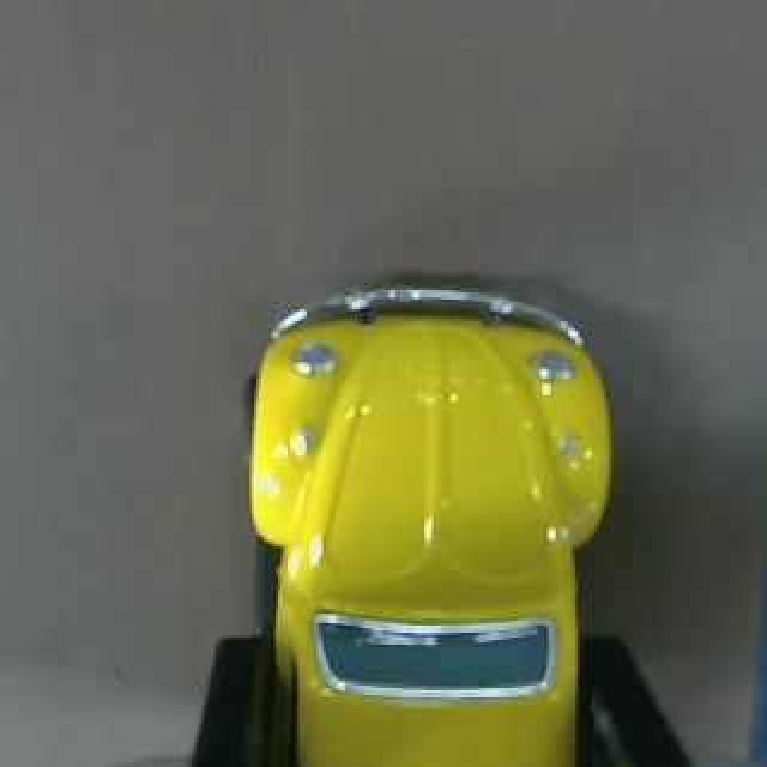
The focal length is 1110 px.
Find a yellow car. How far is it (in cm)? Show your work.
Position in the image: (430, 432)
Endpoints: (279, 582), (574, 582)
Span in the image = 574 - 279 = 295 px
True span: about 3.5 cm
Distance = focal length * true span / span in the image = 1110 * 3.5 / 295 = 13.2 cm
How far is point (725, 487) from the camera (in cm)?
16.8
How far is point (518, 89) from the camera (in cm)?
15.9
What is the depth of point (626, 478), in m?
0.167
